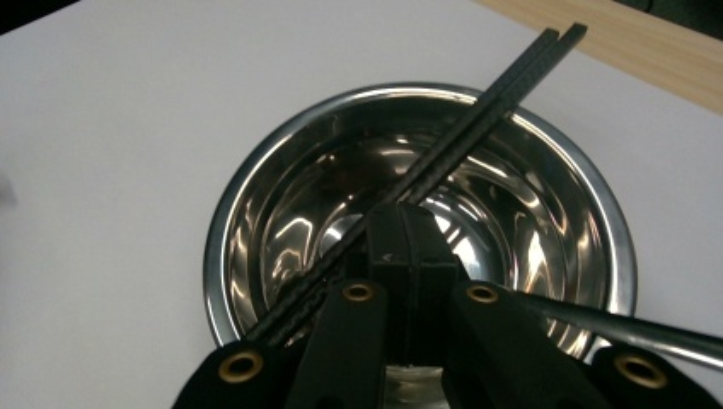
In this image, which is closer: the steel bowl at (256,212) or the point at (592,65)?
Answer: the steel bowl at (256,212)
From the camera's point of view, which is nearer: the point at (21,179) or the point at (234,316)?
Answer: The closer one is the point at (234,316).
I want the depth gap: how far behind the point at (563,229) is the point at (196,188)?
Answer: Around 0.074 m, I think.
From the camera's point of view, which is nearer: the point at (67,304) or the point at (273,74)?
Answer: The point at (67,304) is in front.
